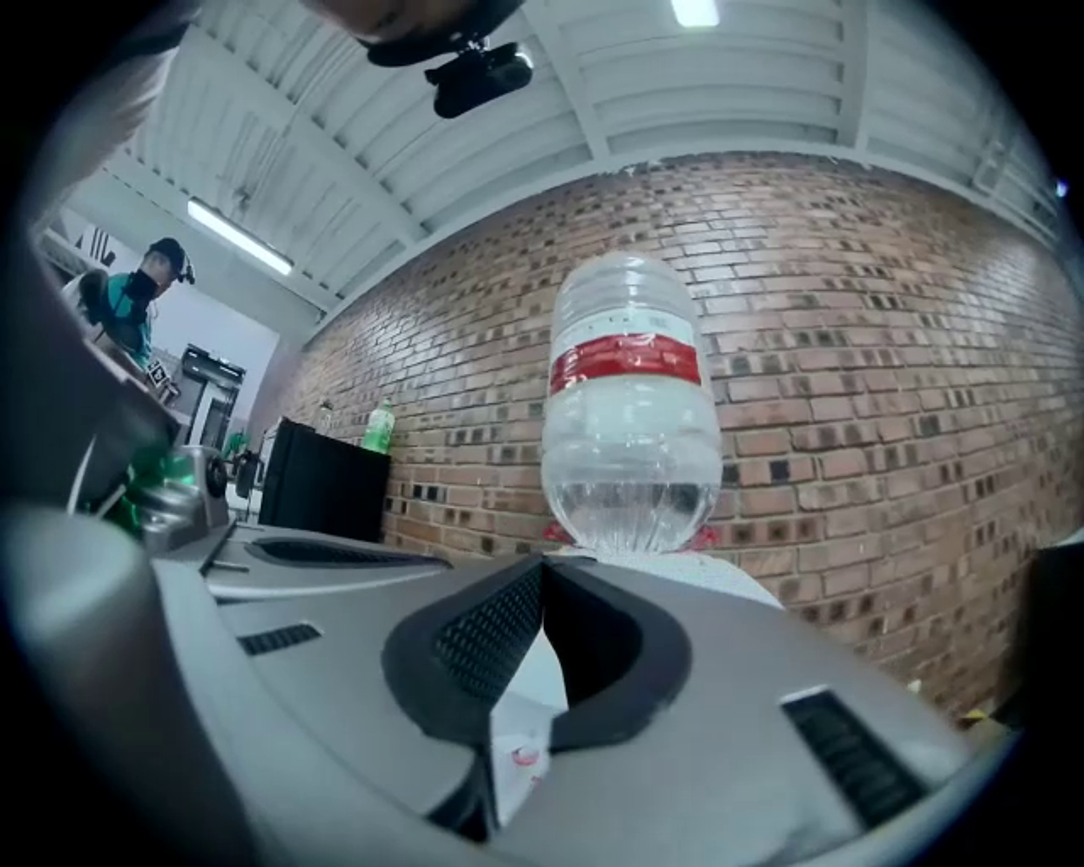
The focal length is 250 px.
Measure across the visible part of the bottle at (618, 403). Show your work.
Actual size ≈ 20.2 cm
Edge pixels: (547, 403), (713, 403)
Size in the image = 713 − 547 = 166 px
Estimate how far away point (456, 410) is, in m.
0.811
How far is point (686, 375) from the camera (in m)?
0.262
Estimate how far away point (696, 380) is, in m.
0.265
